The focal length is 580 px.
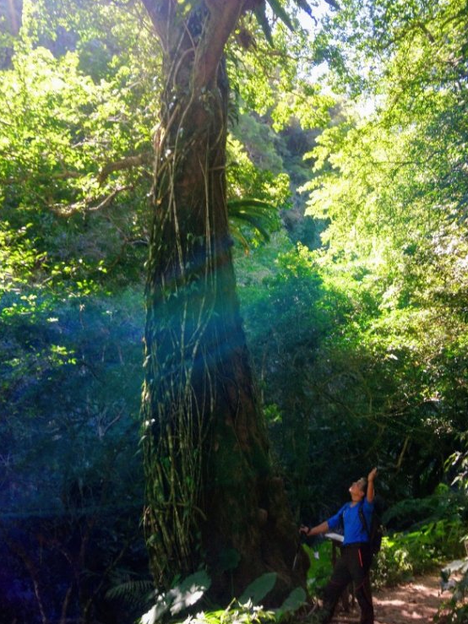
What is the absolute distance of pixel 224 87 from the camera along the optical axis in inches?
212

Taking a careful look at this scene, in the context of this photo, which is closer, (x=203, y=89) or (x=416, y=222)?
(x=203, y=89)

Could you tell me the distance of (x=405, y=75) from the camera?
314 inches

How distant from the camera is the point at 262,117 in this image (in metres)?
22.3

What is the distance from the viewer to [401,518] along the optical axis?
9134mm

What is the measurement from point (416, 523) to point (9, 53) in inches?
428

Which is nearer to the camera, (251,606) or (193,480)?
(251,606)

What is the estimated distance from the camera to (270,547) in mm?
4627

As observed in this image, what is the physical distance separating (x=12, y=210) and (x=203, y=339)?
4.76 meters

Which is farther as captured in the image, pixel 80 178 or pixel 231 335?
pixel 80 178

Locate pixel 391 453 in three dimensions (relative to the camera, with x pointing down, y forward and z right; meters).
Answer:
(2.38, 9.85, 2.67)

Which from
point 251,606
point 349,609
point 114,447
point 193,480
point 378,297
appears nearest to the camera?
point 251,606

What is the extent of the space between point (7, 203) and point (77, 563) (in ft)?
15.9

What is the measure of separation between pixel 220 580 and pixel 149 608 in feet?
7.39

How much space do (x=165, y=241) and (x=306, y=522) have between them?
548 centimetres

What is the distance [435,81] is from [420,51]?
4.02ft

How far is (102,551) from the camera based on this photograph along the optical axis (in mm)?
6893

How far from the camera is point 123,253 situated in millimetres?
8382

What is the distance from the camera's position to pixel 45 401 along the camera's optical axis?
6531 millimetres

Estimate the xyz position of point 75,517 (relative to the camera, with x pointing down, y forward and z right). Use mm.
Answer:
(2207, 6591, -1704)

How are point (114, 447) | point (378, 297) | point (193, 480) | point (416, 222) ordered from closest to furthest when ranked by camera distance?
1. point (193, 480)
2. point (114, 447)
3. point (416, 222)
4. point (378, 297)

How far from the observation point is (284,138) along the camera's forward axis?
24.3 meters

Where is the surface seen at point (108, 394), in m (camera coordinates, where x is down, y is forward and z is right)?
(0.95, 6.93, -1.45)
